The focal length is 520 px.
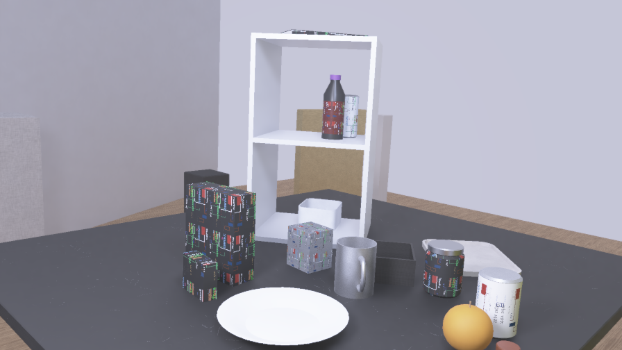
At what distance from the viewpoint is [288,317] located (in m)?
0.95

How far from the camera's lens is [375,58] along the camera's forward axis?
129.0 cm

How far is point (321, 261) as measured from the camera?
1207 millimetres

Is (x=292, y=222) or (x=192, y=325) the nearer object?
(x=192, y=325)

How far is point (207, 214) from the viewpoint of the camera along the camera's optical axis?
1.12m

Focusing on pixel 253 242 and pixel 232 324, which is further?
pixel 253 242

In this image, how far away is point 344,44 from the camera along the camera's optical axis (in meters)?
1.38

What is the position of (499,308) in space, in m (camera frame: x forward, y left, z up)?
(0.901, -0.327, -0.232)

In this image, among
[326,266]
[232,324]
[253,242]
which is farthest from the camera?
[326,266]

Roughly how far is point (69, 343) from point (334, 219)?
820 millimetres

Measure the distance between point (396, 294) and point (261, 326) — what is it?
32.1cm

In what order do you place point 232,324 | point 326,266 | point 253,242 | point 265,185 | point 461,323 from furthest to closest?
point 265,185, point 326,266, point 253,242, point 232,324, point 461,323

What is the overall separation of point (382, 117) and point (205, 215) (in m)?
1.79

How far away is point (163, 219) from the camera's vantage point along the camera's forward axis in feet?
5.21

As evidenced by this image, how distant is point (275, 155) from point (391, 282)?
63.4 centimetres

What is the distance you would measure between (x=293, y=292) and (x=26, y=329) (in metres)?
0.47

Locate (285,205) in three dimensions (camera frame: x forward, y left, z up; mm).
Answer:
(1846, 90, -107)

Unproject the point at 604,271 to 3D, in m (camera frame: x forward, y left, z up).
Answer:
(1.297, -0.733, -0.242)

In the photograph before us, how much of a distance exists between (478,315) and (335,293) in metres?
0.33

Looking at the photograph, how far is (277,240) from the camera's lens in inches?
55.32

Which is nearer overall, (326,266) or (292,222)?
(326,266)

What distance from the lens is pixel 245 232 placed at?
1.09 meters

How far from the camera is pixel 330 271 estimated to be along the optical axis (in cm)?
120.6
